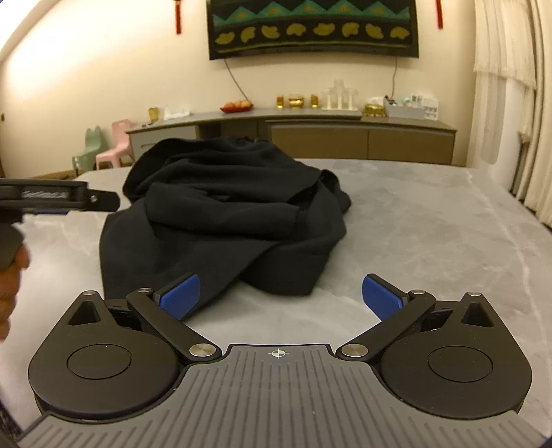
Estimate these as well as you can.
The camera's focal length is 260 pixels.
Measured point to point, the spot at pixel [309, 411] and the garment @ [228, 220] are 25 cm apart.
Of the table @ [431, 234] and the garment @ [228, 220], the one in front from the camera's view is the garment.
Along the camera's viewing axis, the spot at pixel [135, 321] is 8 cm out.
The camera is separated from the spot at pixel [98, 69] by 165 cm.
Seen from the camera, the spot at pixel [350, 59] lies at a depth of 144 cm.
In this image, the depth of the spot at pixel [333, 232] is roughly 27 cm.
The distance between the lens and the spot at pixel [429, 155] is 133 cm.
